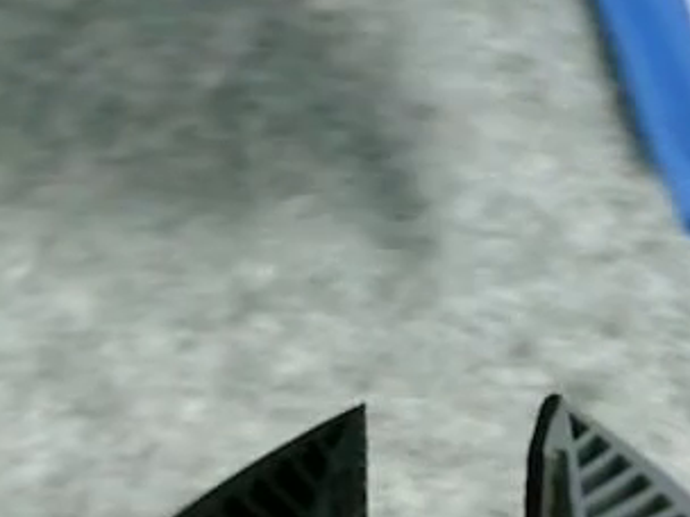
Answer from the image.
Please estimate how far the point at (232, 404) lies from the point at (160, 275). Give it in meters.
0.022 metres
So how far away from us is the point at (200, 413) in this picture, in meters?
0.154 metres
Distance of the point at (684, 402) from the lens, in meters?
0.152 metres
